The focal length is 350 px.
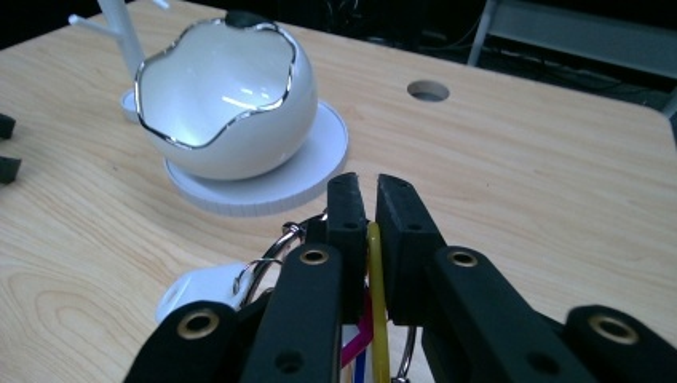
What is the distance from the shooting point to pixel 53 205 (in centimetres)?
28.4

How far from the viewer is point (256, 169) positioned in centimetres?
25.6

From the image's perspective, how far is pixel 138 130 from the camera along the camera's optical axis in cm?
35.3

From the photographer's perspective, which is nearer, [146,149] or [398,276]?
[398,276]

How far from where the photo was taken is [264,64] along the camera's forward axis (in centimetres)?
30.9

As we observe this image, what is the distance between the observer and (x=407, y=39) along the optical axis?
62.96 inches

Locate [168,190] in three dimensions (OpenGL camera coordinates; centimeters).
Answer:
(-14.4, 0.0, -29.5)

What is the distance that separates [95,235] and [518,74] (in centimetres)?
191.8

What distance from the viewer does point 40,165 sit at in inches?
12.45

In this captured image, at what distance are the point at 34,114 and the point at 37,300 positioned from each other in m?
0.25

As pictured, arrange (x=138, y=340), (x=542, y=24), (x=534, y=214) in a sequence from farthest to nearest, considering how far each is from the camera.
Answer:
(x=542, y=24), (x=534, y=214), (x=138, y=340)

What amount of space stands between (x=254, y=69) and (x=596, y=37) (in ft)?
5.00

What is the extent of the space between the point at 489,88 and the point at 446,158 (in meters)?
0.15

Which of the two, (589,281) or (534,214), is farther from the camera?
(534,214)

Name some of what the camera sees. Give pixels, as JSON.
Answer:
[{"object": "yellow strap", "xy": [376, 311]}]

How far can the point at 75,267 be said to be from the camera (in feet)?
0.80

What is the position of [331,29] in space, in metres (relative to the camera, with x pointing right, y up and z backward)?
(-0.032, 0.802, -1.716)

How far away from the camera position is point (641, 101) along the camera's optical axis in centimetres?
154.7
